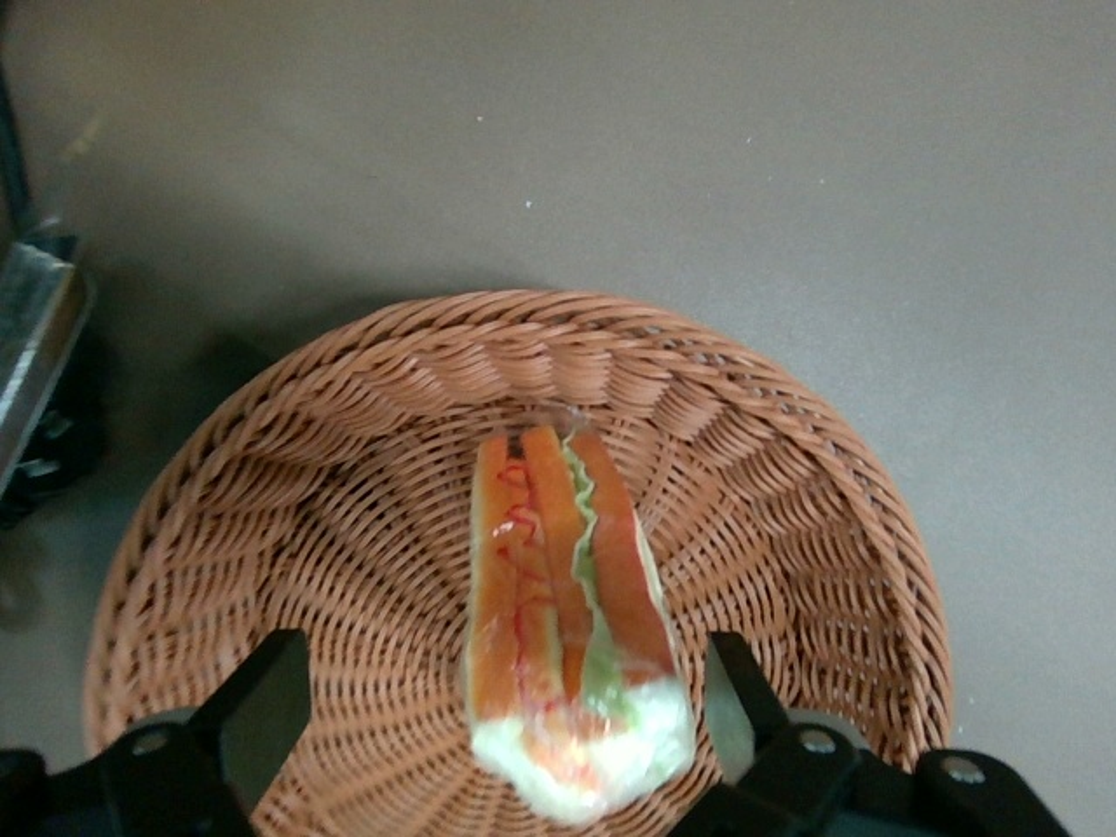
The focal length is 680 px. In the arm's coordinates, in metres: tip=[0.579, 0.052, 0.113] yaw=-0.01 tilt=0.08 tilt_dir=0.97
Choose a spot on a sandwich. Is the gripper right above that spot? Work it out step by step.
Sandwich: at (562, 628)
Spot straight below the gripper: (512, 644)
Offset right in the picture ≈ 0.012 m
Offset up in the picture ≈ 0.005 m
Picture right, in the arm's axes = (cos(yaw), sin(yaw)) = (cos(-0.01), sin(-0.01)) = (1.000, -0.010)
Picture up, in the arm's axes = (-sin(yaw), cos(yaw)) = (0.010, 1.000)
Move = offset right * picture right + offset up * picture up = 0.012 * (1.000, -0.010) + 0.005 * (0.010, 1.000) = (0.012, 0.005) m
New position = tip + move = (0.579, 0.052) + (0.012, 0.005) = (0.591, 0.057) m
Distance to move = sqrt(0.012^2 + 0.005^2) = 0.013 m
Lined up (within 0.02 m)? 0.013 < 0.02, so yes
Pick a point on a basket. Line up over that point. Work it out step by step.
Basket: at (785, 506)
Spot straight below the gripper: (512, 644)
Offset right in the picture ≈ 0.099 m
Offset up in the picture ≈ 0.013 m
Picture right, in the arm's axes = (cos(yaw), sin(yaw)) = (cos(-0.01), sin(-0.01)) = (1.000, -0.010)
Picture up, in the arm's axes = (-sin(yaw), cos(yaw)) = (0.010, 1.000)
Move = offset right * picture right + offset up * picture up = 0.099 * (1.000, -0.010) + 0.013 * (0.010, 1.000) = (0.099, 0.012) m
New position = tip + move = (0.579, 0.052) + (0.099, 0.012) = (0.678, 0.064) m
Distance to move = sqrt(0.099^2 + 0.012^2) = 0.100 m
Already lined up (within 0.02 m)? 0.100 >= 0.02, so no
